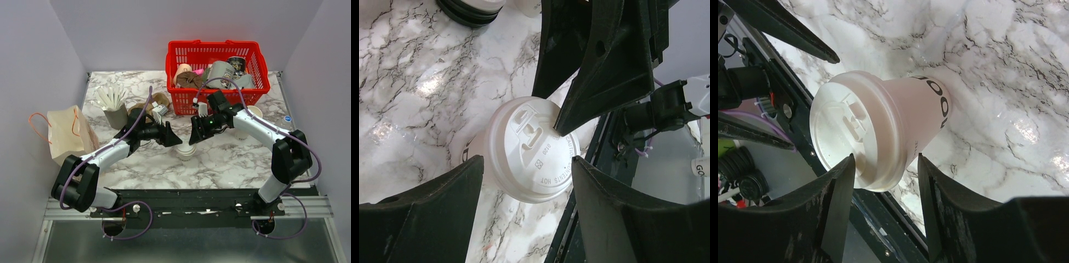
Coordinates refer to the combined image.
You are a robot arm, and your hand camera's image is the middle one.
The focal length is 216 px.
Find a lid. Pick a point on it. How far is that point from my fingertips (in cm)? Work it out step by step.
Where the fingertips would meet: pixel (526, 161), depth ≈ 14.9 cm
Lid: pixel (534, 159), depth ≈ 16.7 cm
Forward = object depth − fingertip depth = 16.7 − 14.9 = 1.8 cm
Right of the fingertips ≈ 0.5 cm
Down from the fingertips ≈ 0.1 cm
Total distance = √(forward² + right² + down²) = √(1.8² + 0.5² + 0.1²) = 1.9 cm
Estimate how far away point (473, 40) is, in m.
0.300
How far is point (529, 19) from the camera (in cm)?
38.4
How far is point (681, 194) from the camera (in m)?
0.666
